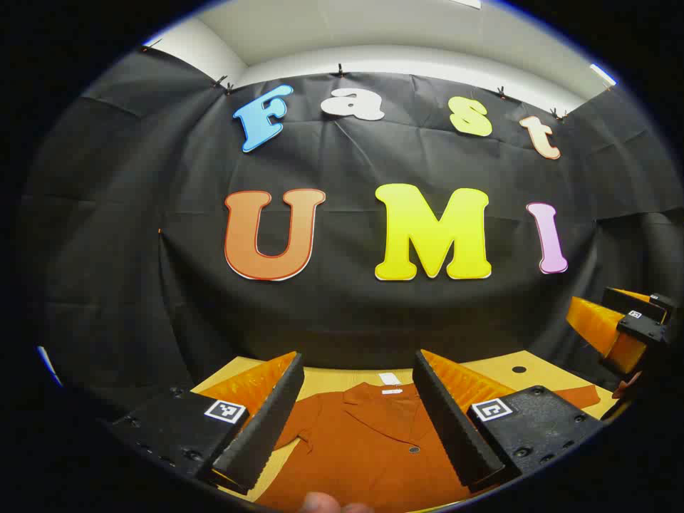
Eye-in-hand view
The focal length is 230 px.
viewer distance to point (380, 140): 64.0 cm
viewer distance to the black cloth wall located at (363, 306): 59.3 cm
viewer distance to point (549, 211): 56.4 cm
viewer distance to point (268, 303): 61.6 cm
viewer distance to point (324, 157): 65.7 cm
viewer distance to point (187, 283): 64.7 cm
